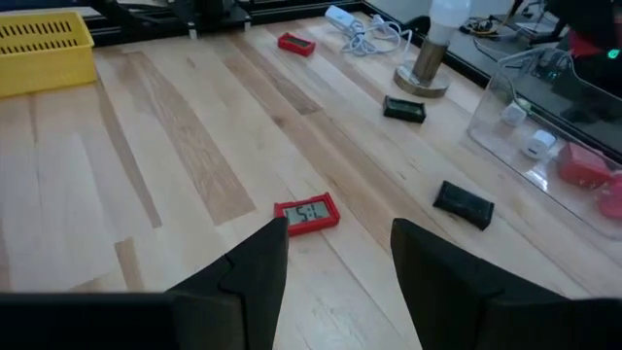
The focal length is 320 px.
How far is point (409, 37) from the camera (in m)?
0.658
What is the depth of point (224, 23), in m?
0.577
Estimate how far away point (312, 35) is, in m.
0.631
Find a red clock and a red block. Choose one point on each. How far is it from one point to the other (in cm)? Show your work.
Red clock: at (312, 214), depth ~ 32.1 cm
Red block: at (584, 170), depth ~ 39.9 cm
Difference across the image ~ 34.9 cm
Depth difference = 39.9 - 32.1 = 7.8 cm
Straight-line distance = sqrt(difference across the image**2 + depth difference**2) = sqrt(34.9**2 + 7.8**2) = 35.8 cm
